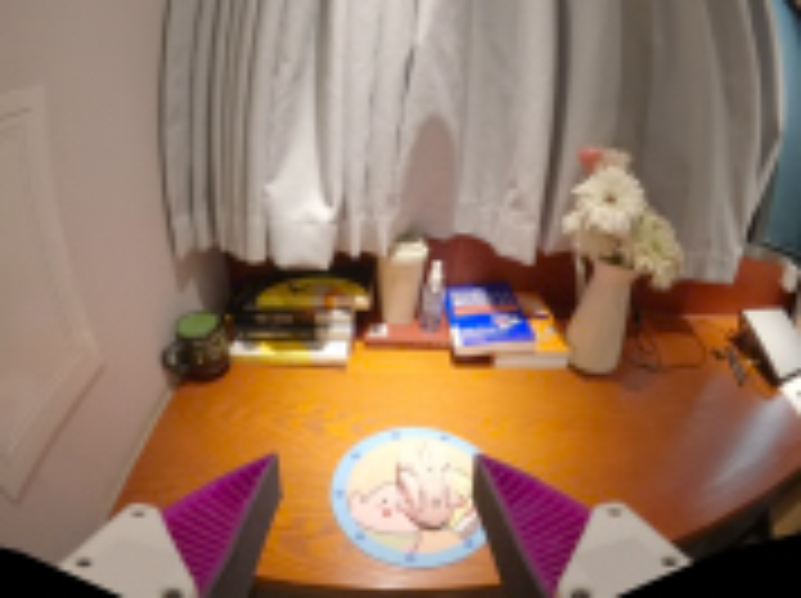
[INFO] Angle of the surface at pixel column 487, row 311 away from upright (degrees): 83
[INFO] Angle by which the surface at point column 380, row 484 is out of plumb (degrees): 89
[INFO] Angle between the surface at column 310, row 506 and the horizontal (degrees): 0
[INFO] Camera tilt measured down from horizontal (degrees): 30
